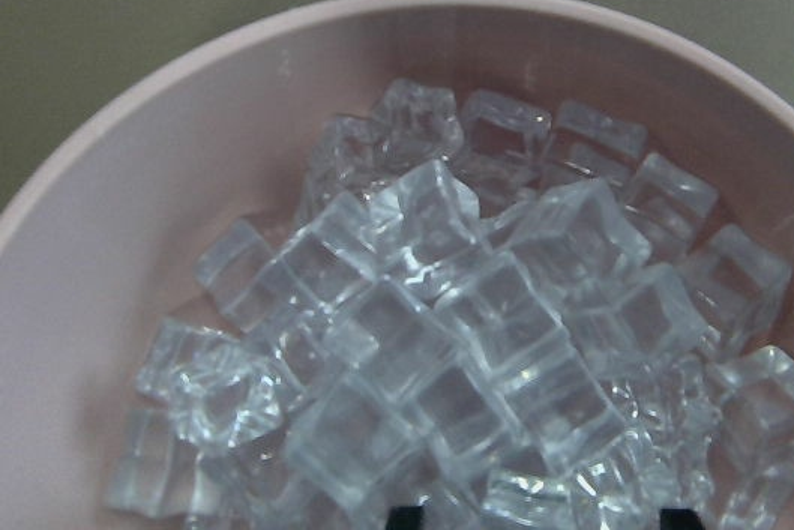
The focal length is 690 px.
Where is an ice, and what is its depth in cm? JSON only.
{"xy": [736, 278], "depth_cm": 17.0}
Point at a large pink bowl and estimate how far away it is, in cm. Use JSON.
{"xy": [204, 143], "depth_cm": 15.1}
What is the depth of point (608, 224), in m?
0.170
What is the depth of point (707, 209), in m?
0.170
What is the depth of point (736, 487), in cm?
17.5
